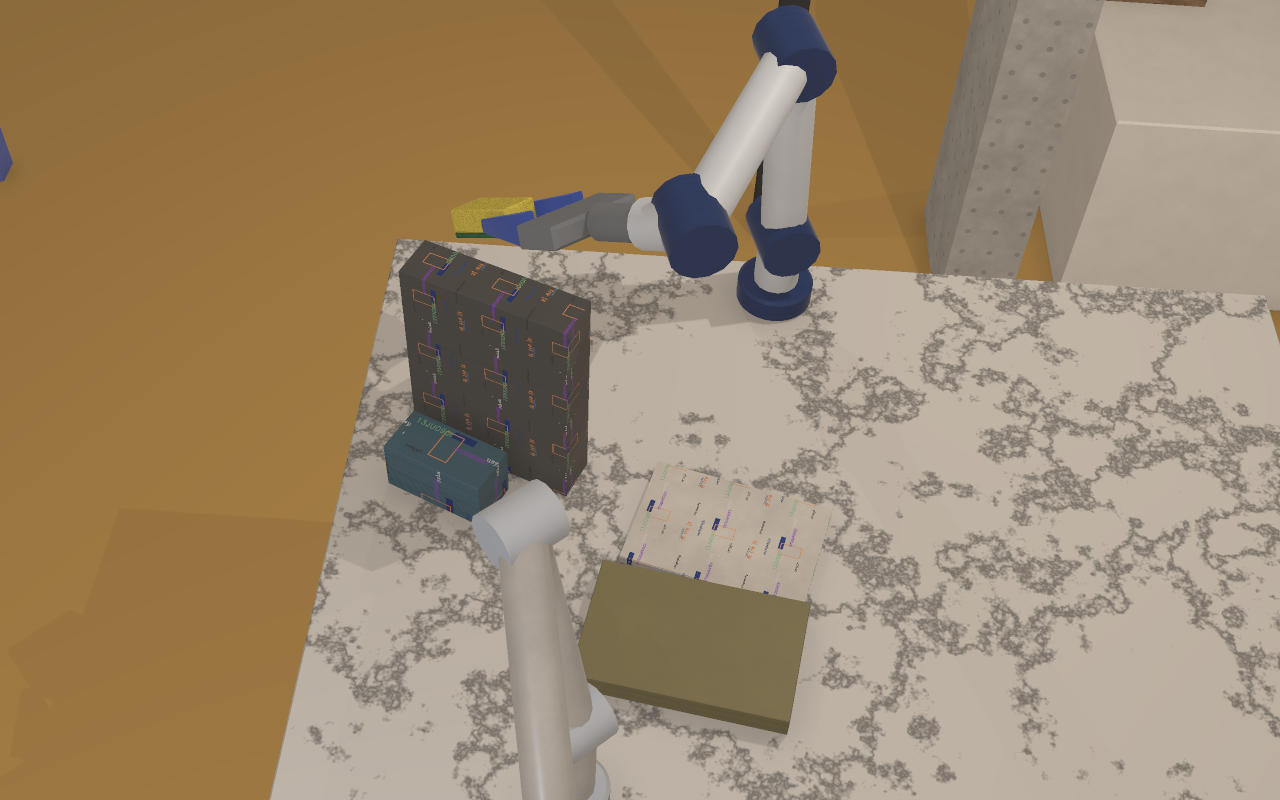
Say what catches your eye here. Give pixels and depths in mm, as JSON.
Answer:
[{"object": "book", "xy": [726, 533], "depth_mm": 1756}]

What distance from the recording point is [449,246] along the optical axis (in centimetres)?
206.5

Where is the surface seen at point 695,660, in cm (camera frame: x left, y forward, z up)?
(-6.0, 162.2, -28.0)

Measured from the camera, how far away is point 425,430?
176.0cm

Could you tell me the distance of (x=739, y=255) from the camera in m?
3.034

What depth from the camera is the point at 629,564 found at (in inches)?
68.27

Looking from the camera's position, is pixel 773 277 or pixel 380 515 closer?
pixel 380 515

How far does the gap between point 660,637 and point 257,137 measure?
1957mm

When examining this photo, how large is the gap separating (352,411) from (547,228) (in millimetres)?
1164

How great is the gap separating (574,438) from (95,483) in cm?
122.0

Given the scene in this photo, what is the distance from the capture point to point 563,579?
1.717 meters

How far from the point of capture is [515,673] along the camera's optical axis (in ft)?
4.065

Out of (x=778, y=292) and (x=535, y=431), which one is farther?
(x=778, y=292)

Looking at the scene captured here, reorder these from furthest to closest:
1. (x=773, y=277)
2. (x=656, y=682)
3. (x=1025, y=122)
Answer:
(x=1025, y=122)
(x=773, y=277)
(x=656, y=682)

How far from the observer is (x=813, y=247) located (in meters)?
1.913

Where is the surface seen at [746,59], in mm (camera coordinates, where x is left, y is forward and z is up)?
(-244, 3458, 779)

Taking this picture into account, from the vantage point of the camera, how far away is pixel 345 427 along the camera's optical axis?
2702 millimetres

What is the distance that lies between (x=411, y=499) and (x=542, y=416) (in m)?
0.204
